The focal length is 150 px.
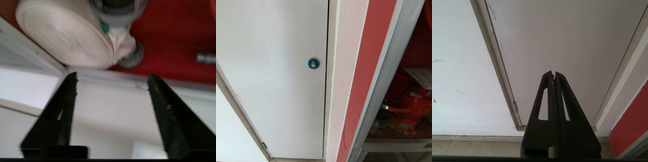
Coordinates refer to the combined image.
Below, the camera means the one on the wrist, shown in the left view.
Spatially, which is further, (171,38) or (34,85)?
(34,85)

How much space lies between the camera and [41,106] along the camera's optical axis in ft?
1.87

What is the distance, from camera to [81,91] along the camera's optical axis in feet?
1.78

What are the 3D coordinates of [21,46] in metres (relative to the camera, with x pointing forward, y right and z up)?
(0.335, -0.202, 0.081)

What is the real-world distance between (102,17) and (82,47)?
0.11 meters

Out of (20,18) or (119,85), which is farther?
(119,85)

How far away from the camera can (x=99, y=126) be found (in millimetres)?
490

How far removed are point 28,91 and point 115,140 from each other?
0.41m

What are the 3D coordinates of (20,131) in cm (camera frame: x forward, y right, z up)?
(59.4, -36.5, -21.1)

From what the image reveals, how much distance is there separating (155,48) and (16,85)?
0.60 metres

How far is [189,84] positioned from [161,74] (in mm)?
103

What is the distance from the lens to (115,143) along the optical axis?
18.37 inches

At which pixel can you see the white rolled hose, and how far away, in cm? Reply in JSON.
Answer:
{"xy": [64, 36], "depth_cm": 32.6}

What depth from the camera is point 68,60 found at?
0.46 metres

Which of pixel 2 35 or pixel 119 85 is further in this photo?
pixel 119 85

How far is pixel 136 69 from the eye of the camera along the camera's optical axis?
0.54 m

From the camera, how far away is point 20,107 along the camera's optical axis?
0.60 m

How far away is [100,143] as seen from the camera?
47.7cm
